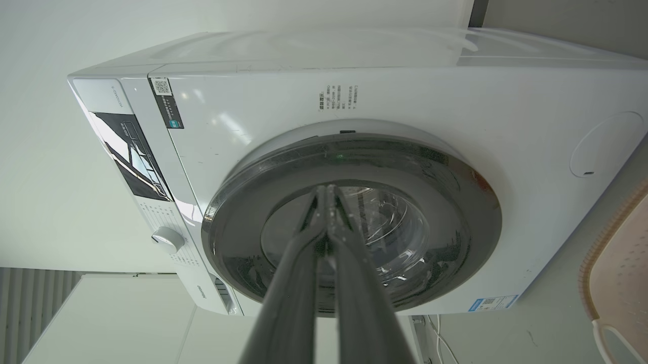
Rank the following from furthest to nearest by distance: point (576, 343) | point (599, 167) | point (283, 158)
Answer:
point (576, 343)
point (599, 167)
point (283, 158)

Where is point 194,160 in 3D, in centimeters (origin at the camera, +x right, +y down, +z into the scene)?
(-18.9, -2.7, 36.8)

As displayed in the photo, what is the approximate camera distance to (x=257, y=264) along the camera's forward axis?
0.48m

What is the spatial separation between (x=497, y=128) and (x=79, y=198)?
4.911 ft

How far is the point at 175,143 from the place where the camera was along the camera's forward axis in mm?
352

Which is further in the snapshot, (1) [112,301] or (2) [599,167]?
(1) [112,301]

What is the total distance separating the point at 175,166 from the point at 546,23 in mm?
826

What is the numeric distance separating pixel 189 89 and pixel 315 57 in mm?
169

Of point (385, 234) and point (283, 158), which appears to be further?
point (385, 234)

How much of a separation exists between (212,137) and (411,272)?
1.502 feet

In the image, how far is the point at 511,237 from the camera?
0.49 meters

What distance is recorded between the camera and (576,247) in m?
0.51

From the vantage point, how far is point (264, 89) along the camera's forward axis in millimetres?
306

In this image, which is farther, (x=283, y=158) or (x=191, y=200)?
(x=191, y=200)

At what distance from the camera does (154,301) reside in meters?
1.23

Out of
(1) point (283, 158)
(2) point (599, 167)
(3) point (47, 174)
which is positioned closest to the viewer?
(1) point (283, 158)

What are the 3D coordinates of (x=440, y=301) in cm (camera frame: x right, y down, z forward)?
(29.5, 30.7, 62.2)

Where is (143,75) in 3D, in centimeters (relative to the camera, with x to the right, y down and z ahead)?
(-21.9, -12.6, 30.1)

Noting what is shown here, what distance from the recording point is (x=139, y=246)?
1.25 m

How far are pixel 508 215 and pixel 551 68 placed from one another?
0.846ft

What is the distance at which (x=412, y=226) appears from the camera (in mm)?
481

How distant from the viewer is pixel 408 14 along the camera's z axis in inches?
30.15

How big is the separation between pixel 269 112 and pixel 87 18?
0.84m
